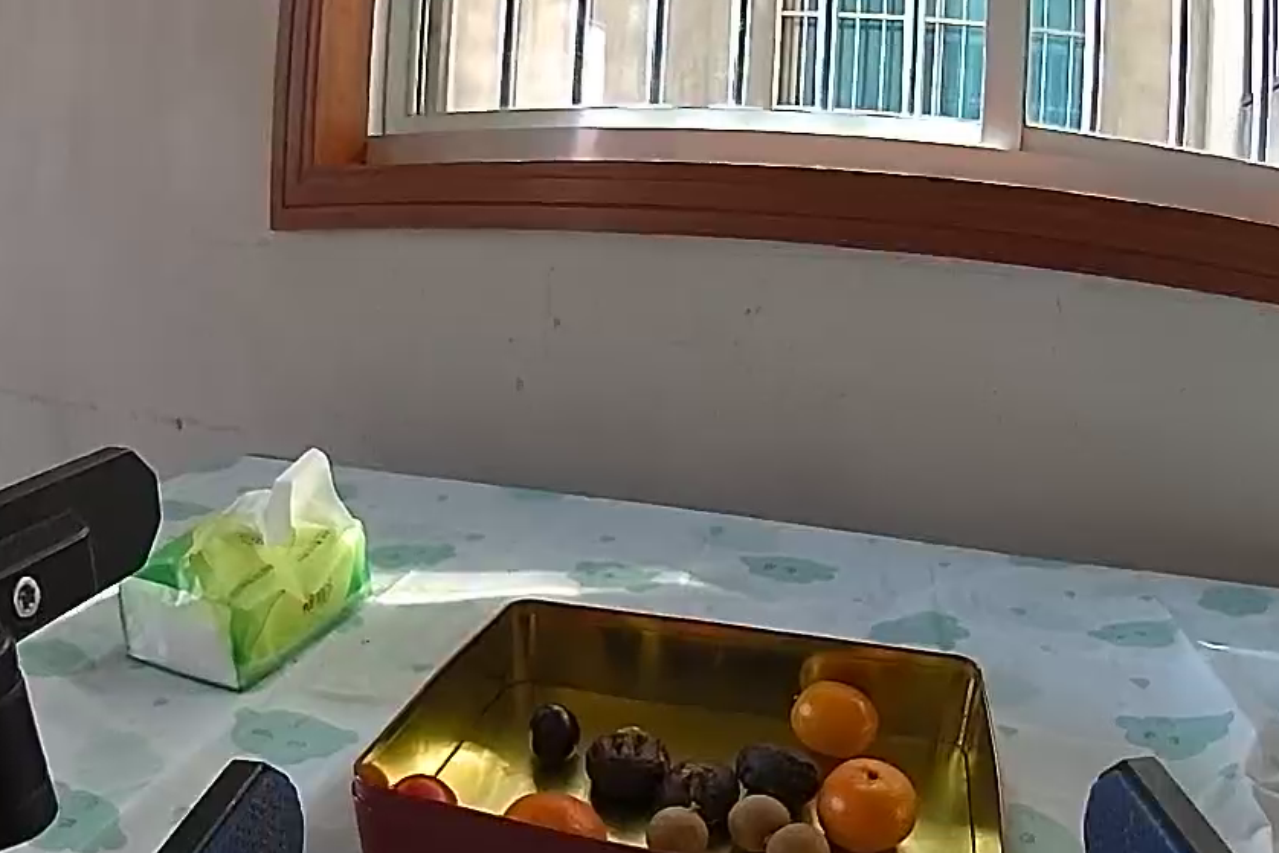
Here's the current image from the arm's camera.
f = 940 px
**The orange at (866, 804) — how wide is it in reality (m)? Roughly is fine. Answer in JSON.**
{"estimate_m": 0.04}

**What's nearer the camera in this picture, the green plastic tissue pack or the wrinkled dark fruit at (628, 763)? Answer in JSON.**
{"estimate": "wrinkled dark fruit"}

